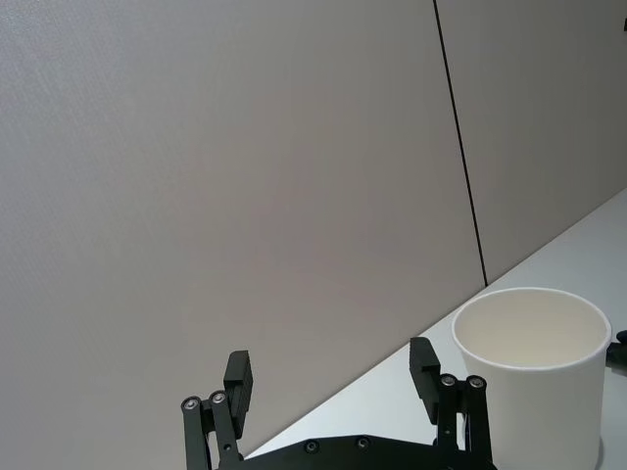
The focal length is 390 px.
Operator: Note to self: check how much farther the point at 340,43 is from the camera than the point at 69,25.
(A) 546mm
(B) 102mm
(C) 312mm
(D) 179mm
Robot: (B) 102mm
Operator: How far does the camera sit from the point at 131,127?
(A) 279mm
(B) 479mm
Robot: (A) 279mm
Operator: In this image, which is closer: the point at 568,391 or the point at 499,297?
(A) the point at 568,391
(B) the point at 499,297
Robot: (A) the point at 568,391
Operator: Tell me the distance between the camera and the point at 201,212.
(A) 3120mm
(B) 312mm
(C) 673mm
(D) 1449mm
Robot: (B) 312mm
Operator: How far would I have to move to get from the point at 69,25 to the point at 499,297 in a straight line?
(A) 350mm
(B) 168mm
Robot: (A) 350mm
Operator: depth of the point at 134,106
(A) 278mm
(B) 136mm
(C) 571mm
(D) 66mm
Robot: (A) 278mm
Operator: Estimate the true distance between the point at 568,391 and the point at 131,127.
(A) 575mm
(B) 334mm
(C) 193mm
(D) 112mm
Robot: (B) 334mm
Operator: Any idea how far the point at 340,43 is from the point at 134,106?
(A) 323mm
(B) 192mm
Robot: (B) 192mm
